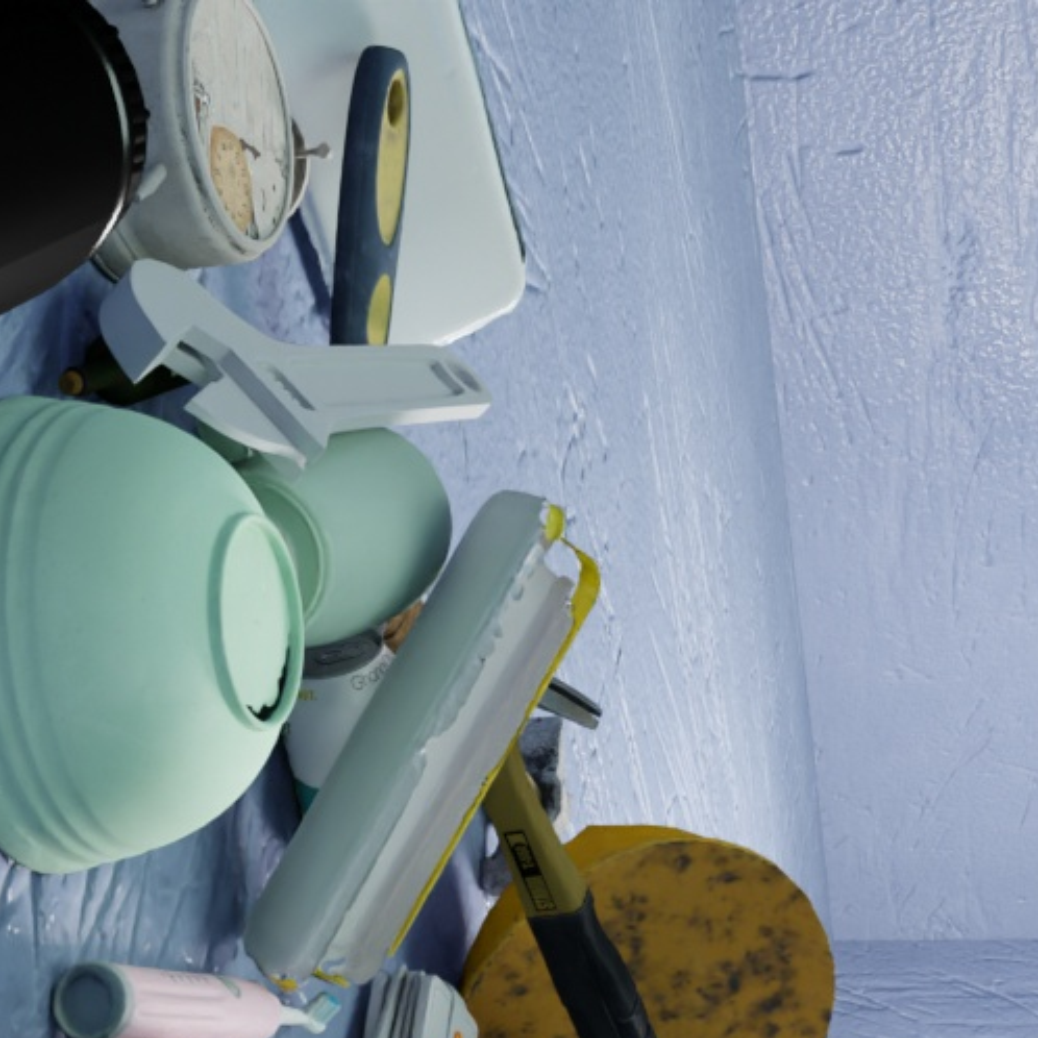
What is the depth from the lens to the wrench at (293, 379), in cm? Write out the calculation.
Opposite edges: (104, 298), (483, 414)
Actual size parallel to the image plane: about 14.8 cm
Size in the image = sqrt((483 - 104)^2 + (414 - 298)^2) = 396 px
Focal length: about 1910 px
Distance from the camera = focal length * actual size / size in the image = 1910 * 14.8 / 396 = 71.4 cm
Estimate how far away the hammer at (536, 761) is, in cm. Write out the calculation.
Opposite edges: (409, 609), (501, 898)
Actual size parallel to the image plane: about 16.1 cm
Size in the image = sqrt((501 - 409)^2 + (898 - 609)^2) = 303 px
Distance from the camera = focal length * actual size / size in the image = 1910 * 16.1 / 303 = 101.5 cm
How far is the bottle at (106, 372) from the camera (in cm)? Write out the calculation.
Opposite edges: (91, 341), (186, 385)
Actual size parallel to the image plane: about 3.5 cm
Size in the image = sqrt((186 - 91)^2 + (385 - 341)^2) = 105 px
Distance from the camera = focal length * actual size / size in the image = 1910 * 3.5 / 105 = 63.7 cm
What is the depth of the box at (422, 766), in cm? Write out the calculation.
Opposite edges: (561, 509), (289, 985)
Actual size parallel to the image plane: about 21.6 cm
Size in the image = sqrt((561 - 289)^2 + (985 - 509)^2) = 548 px
Distance from the camera = focal length * actual size / size in the image = 1910 * 21.6 / 548 = 75.3 cm
